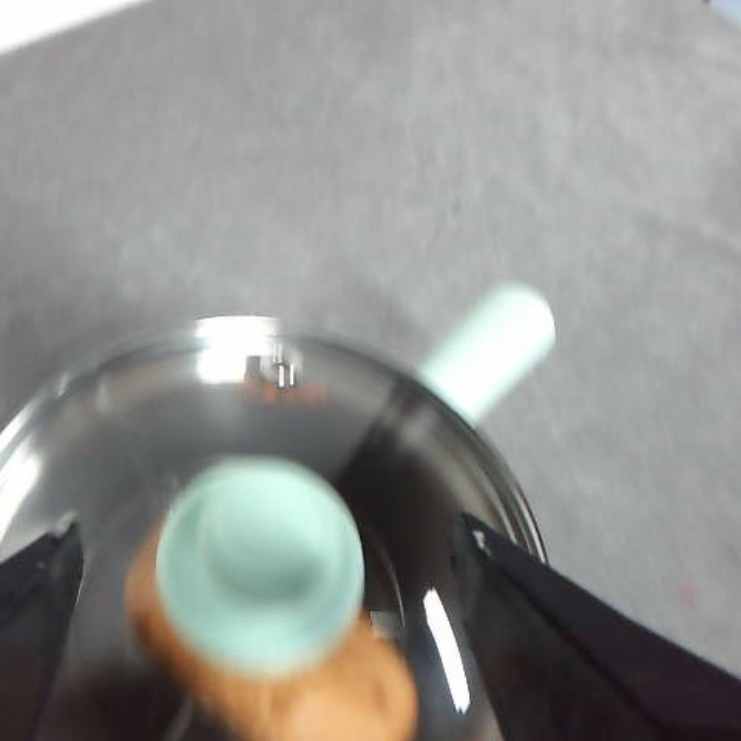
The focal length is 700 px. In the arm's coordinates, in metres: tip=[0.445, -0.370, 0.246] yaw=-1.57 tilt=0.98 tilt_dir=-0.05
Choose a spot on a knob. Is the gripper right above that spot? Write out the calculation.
Knob: pixel (260, 562)
Spot straight below the gripper: (265, 585)
Offset right in the picture: about -0.002 m
Offset up in the picture: about 0.005 m
Picture right, in the arm's axes = (cos(yaw), sin(yaw)) = (cos(-1.57), sin(-1.57)) = (0.001, -1.000)
Picture up, in the arm's axes = (-sin(yaw), cos(yaw)) = (1.000, 0.001)
Move = offset right * picture right + offset up * picture up = -0.002 * (0.001, -1.000) + 0.005 * (1.000, 0.001) = (0.005, 0.002) m
New position = tip + move = (0.445, -0.370) + (0.005, 0.002) = (0.450, -0.368) m
Length of the move = sqrt(0.005^2 + 0.002^2) = 0.005 m
Lined up (within 0.02 m)? 0.005 < 0.02, so yes
